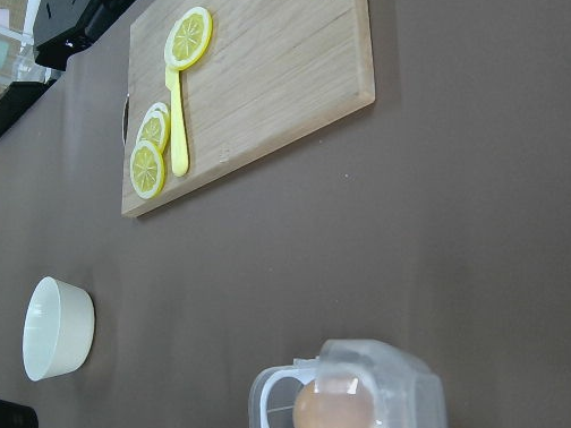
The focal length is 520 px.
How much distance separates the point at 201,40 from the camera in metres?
0.484

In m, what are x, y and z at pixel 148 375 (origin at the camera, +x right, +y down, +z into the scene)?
(-0.130, 0.154, 0.492)

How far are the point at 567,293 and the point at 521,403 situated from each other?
0.180 ft

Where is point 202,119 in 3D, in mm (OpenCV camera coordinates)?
(-75, -85, 471)

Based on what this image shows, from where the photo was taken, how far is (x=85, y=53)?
0.795m

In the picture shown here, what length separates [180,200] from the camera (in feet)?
1.668

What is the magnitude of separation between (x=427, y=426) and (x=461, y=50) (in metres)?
0.208

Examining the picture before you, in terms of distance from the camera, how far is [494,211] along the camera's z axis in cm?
27.2

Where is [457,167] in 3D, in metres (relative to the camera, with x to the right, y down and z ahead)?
(0.095, -0.026, 0.294)

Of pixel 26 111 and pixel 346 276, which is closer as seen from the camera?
pixel 346 276

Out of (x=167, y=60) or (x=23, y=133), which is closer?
(x=167, y=60)

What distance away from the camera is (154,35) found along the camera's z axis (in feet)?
1.886

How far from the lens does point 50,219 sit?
784 millimetres

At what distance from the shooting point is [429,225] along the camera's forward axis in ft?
0.981

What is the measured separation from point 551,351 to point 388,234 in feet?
0.366

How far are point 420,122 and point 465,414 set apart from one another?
0.544ft

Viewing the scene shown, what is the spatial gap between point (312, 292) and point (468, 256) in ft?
0.377

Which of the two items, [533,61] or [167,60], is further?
[167,60]

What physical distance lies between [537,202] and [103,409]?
0.480m

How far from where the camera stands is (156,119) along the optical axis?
0.521 meters

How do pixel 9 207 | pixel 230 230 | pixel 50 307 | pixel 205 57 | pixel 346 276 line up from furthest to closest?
pixel 9 207
pixel 50 307
pixel 205 57
pixel 230 230
pixel 346 276

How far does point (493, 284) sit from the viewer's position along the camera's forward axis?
0.265 meters

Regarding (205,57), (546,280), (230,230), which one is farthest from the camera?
(205,57)
